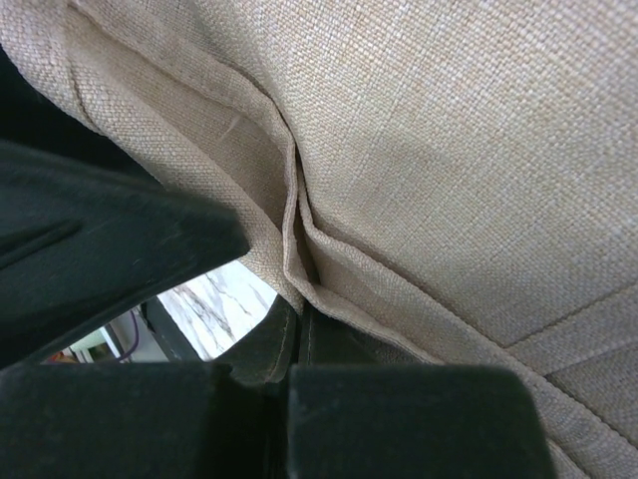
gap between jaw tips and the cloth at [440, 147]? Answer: 3.5 inches, roughly.
